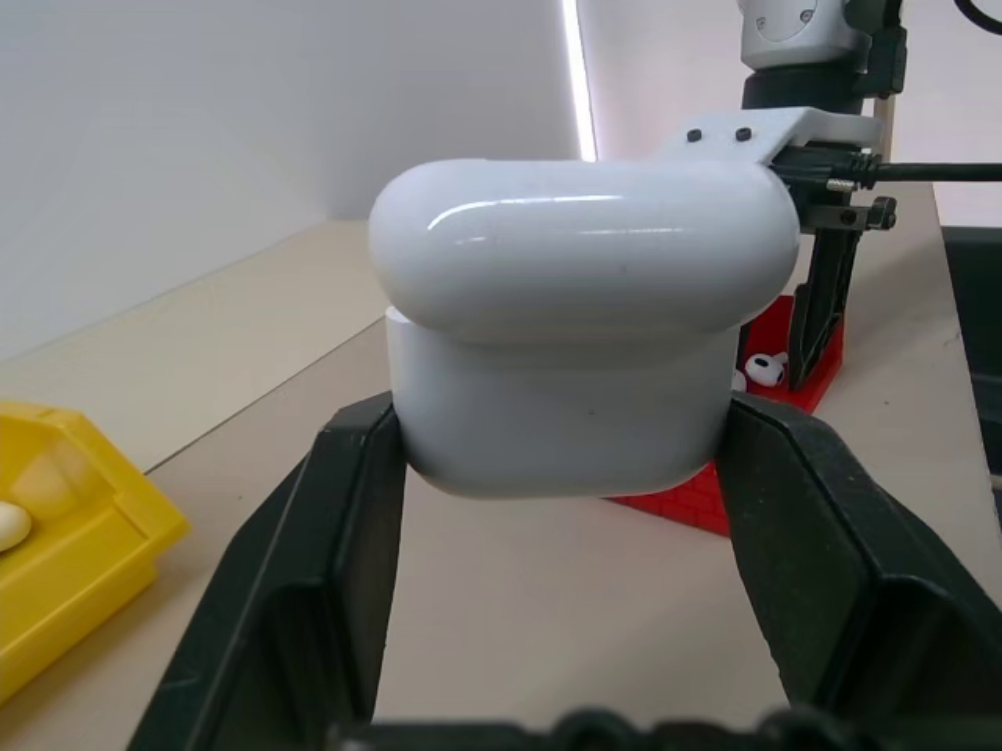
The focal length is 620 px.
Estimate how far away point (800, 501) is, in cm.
7.0
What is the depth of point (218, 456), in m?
0.343
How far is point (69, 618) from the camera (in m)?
0.209
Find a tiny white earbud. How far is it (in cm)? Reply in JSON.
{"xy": [767, 371], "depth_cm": 28.5}
